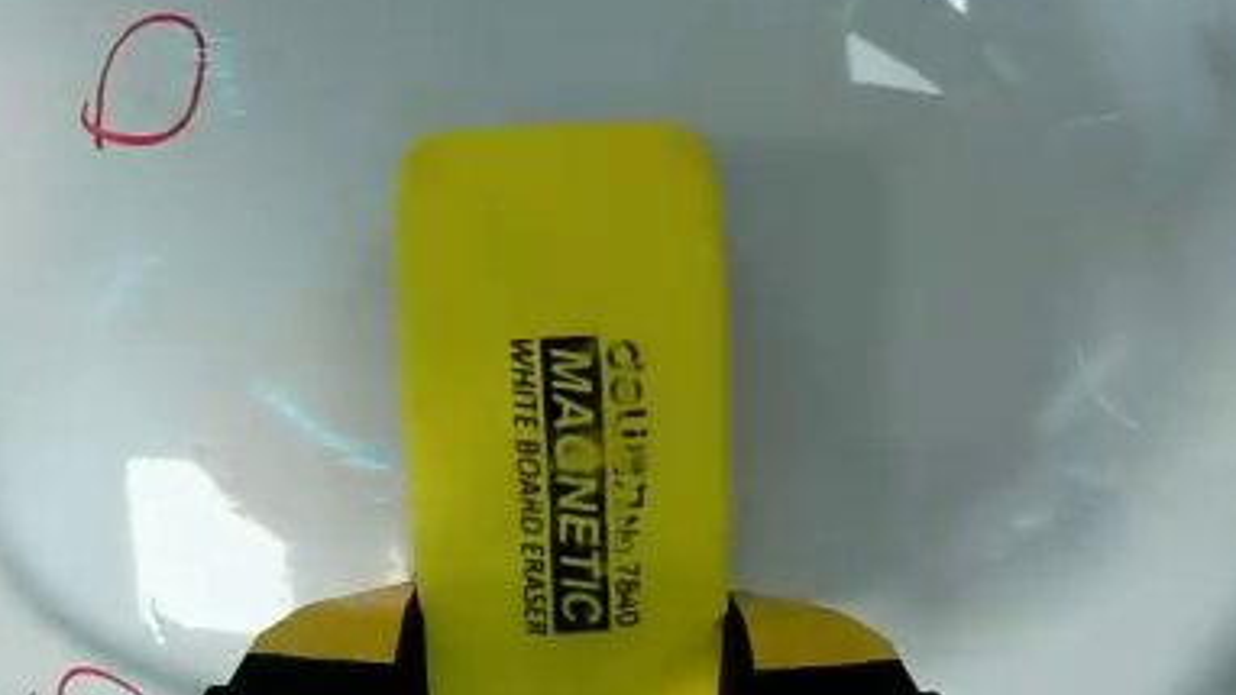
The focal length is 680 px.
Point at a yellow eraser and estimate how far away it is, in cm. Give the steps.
Location: (561, 247)
Edges: (409, 455), (726, 455)
Size in the image = 726 - 409 = 317 px
Physical size ≈ 4.4 cm
Depth = focal length · physical size / size in the image = 680 · 4.4 / 317 = 9.4 cm
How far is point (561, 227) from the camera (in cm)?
9.4
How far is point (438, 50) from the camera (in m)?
0.129
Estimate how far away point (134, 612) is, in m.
0.116
